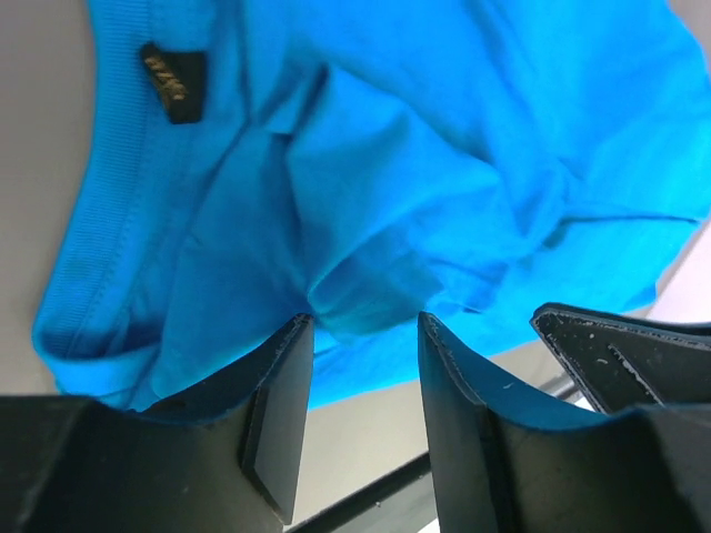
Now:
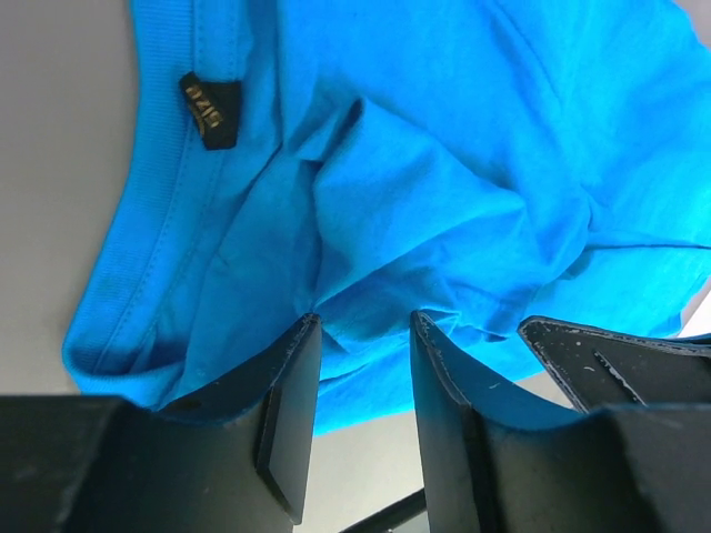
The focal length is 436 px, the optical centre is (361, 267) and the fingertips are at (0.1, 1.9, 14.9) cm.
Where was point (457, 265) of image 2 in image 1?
[435, 241]
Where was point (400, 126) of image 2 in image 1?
[373, 95]
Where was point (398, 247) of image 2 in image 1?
[376, 222]
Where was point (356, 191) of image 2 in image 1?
[330, 165]
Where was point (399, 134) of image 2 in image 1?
[372, 104]
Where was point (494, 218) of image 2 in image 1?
[471, 191]
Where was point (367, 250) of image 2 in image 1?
[345, 225]
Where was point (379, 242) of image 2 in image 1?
[357, 217]
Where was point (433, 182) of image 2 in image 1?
[409, 154]
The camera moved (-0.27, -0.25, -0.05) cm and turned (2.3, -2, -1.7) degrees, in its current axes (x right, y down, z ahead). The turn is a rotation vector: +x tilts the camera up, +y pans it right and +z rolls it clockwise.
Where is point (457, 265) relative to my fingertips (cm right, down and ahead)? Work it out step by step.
Same point in image 1: (435, 241)
Lens distortion: small
Without the rotation = (435, 241) rotated by (-2.3, 2, 1.7) degrees = (451, 261)
Parallax in x = 451 - 457 = -6 px, too small to triangulate
Estimated depth ~ 18.7 cm
Right of the camera = (x - centre x) * depth / focal length = (457 - 361) * 18.7 / 436 = 4.1 cm
Down from the camera = (y - centre y) * depth / focal length = (265 - 267) * 18.7 / 436 = -0.1 cm
Offset = (right, down, depth) - fingertips = (4.1, -0.1, 18.7) - (0.1, 1.9, 14.9) = (4.0, -2.0, 3.8) cm
Would the fingertips close on that exact spot? no
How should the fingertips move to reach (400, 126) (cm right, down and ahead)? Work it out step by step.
Same point in image 1: (373, 95)
Lens distortion: small, but there's too little parallax to triangulate reliably
Estimated depth ~ 13.1 cm
Right of the camera = (x - centre x) * depth / focal length = (400 - 361) * 13.1 / 436 = 1.2 cm
Down from the camera = (y - centre y) * depth / focal length = (126 - 267) * 13.1 / 436 = -4.2 cm
Offset = (right, down, depth) - fingertips = (1.2, -4.2, 13.1) - (0.1, 1.9, 14.9) = (1.1, -6.1, -1.8) cm
Would the fingertips close on that exact spot? no
